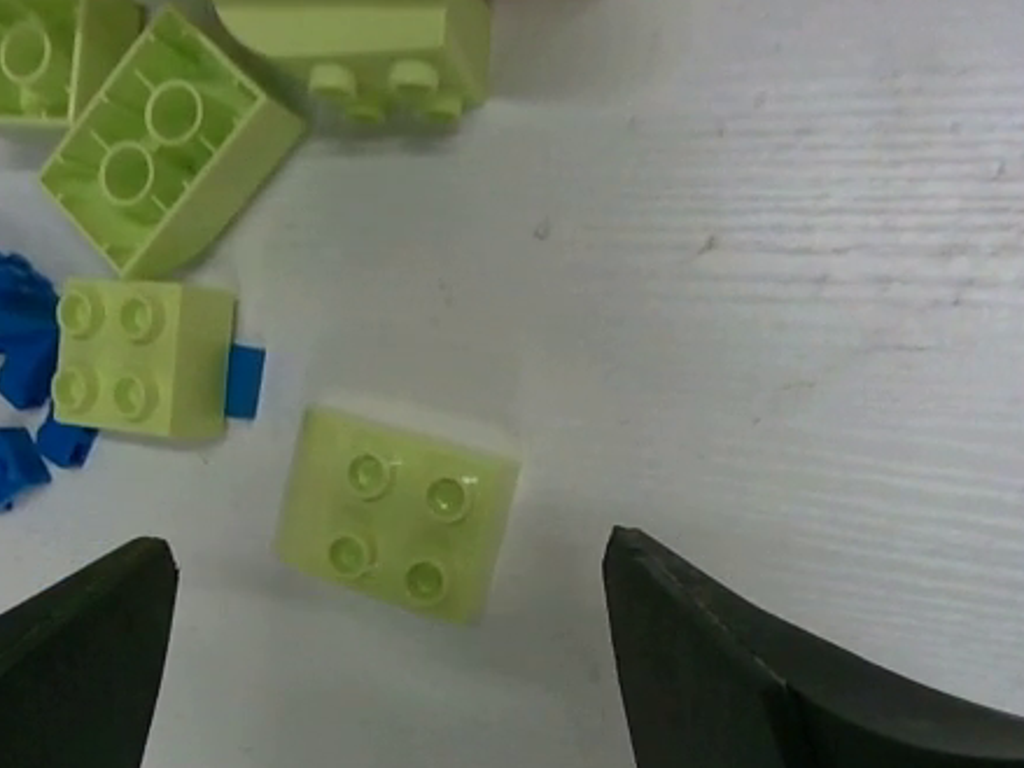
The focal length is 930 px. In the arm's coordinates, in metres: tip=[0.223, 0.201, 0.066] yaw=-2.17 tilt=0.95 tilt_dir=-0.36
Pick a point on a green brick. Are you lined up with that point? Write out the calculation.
Green brick: at (397, 514)
Going straight down, the gripper lands at: (438, 540)
Gap right in the picture ≈ -0.008 m
Gap up in the picture ≈ 0.004 m
Picture right, in the arm's axes = (cos(yaw), sin(yaw)) = (cos(-2.17), sin(-2.17)) = (-0.564, -0.826)
Picture up, in the arm's axes = (-sin(yaw), cos(yaw)) = (0.826, -0.564)
Move = gap right × picture right + gap up × picture up = -0.008 × (-0.564, -0.826) + 0.004 × (0.826, -0.564) = (0.008, 0.004) m
Goal = tip + move = (0.223, 0.201) + (0.008, 0.004) = (0.231, 0.205) m
Length of the move = √(0.008² + 0.004²) = 0.009 m
Lined up (within 0.02 m)? 0.009 < 0.02, so yes
